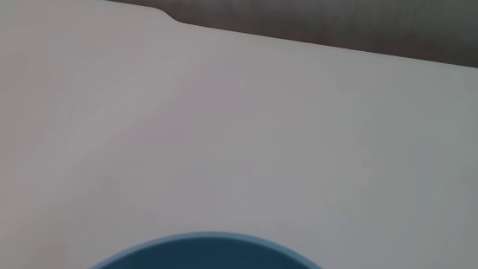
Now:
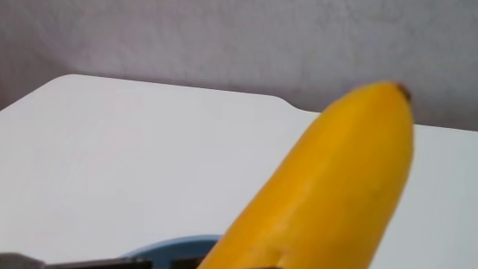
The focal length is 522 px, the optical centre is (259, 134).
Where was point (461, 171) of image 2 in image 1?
[322, 82]
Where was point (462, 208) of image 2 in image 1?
[316, 113]
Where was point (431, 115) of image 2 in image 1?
[306, 32]
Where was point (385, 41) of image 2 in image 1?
out of view
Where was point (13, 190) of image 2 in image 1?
out of view
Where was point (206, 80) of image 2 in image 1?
out of view
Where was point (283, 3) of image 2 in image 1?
out of view
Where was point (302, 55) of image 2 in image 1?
out of view
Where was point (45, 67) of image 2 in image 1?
out of view
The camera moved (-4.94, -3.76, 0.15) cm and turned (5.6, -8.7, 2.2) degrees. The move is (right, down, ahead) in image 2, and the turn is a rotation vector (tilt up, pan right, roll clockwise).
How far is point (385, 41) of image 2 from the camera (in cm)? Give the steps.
Match in image 1: out of view, so can't triangulate
Depth by eye ≈ 53.3 cm
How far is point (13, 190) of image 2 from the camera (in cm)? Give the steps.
Match in image 1: out of view, so can't triangulate
Depth by eye ≈ 57.5 cm
